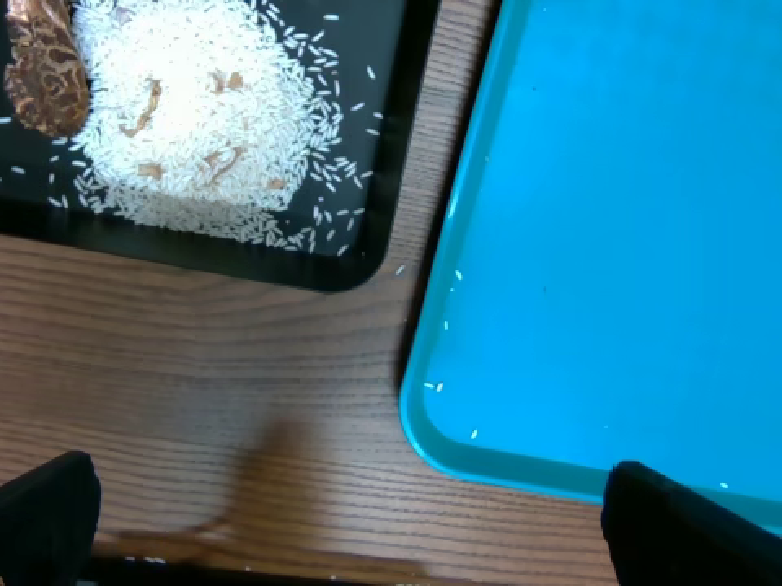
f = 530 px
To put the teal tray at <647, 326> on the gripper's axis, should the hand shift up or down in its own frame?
Down.
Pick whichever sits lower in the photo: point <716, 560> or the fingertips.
Point <716, 560>.
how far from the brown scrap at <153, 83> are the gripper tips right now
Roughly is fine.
22 centimetres.
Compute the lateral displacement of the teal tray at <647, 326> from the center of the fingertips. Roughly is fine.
Right by 16 centimetres.
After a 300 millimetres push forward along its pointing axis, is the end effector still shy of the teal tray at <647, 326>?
Nope.
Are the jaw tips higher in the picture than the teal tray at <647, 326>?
Nope.
